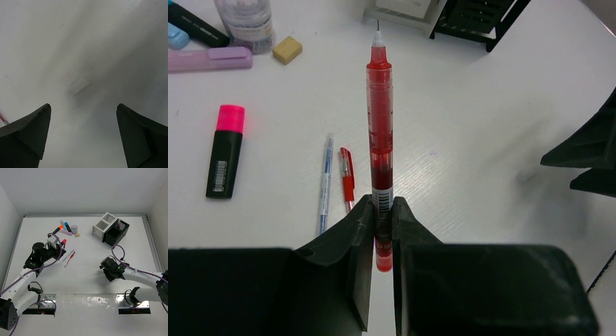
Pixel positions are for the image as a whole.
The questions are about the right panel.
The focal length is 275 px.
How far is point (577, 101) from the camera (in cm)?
46.4
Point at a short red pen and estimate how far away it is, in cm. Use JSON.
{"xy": [347, 178], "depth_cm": 31.5}
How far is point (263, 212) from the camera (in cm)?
28.8
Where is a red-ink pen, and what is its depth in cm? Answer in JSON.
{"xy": [379, 126], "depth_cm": 10.5}
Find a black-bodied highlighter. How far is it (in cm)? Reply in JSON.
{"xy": [223, 150], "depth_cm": 28.8}
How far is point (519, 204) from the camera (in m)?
0.366
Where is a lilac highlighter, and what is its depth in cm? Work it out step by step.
Position in the image: (210, 59)
Edges: (210, 49), (210, 70)
Size in pixels = 70 - 49 = 21 px
Actual size ≈ 2.4 cm
Distance from the camera = focal length * actual size / size in pixels = 275 * 2.4 / 21 = 31.4 cm
